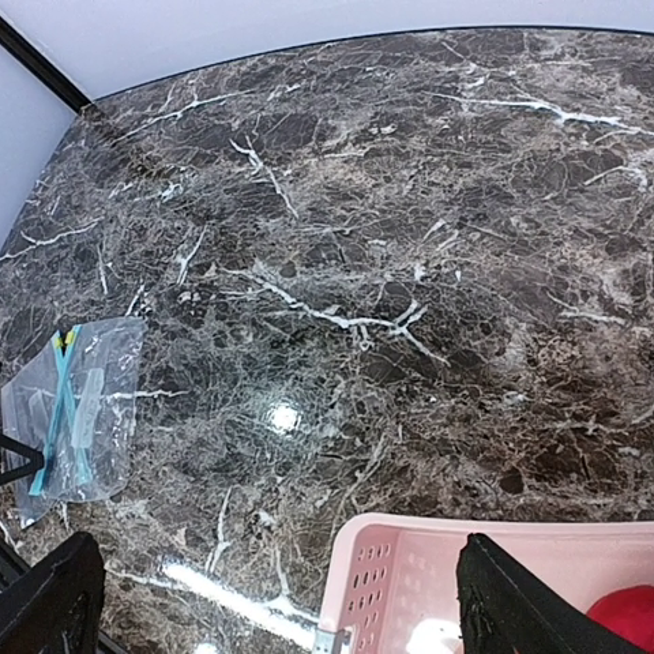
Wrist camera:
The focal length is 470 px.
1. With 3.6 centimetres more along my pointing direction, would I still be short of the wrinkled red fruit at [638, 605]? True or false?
false
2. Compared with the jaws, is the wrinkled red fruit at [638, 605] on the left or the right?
The wrinkled red fruit at [638, 605] lies to the gripper's right.
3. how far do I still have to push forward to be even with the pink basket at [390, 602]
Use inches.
The forward distance from the fingertips along the gripper's pointing direction to the pink basket at [390, 602] is 3.7 inches.
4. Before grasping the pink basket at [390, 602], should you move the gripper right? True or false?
true
